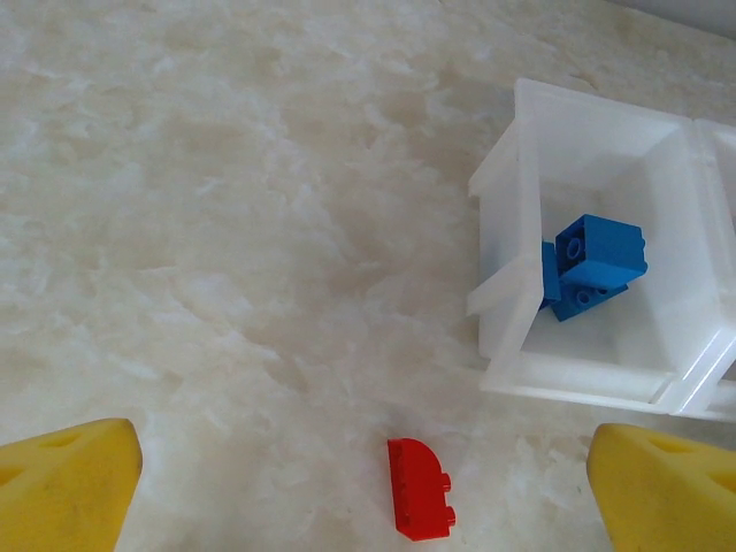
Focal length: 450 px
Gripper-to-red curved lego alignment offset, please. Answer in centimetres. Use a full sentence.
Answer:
The planar move that aligns the end effector with the red curved lego is 2.9 centimetres to the right and 12.0 centimetres down.
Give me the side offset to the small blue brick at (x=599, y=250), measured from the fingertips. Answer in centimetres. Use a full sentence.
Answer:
Relative to the jaws, the side-to-side position of the small blue brick at (x=599, y=250) is 13.8 centimetres to the right.
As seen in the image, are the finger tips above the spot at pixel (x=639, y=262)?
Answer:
No.
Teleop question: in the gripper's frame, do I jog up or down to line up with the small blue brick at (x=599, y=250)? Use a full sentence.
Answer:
For pointing at the small blue brick at (x=599, y=250), the required vertical shift in the gripper frame is down.
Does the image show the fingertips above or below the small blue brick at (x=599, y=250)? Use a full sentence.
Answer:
In the image, the fingertips are below the small blue brick at (x=599, y=250).
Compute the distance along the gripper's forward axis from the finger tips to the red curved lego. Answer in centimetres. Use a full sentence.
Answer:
The approach depth from the fingertips to the red curved lego is about 8.8 centimetres.
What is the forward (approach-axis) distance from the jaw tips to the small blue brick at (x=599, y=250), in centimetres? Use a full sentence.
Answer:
In the pointing direction, the distance still to close between the jaws and the small blue brick at (x=599, y=250) is 17.5 centimetres.
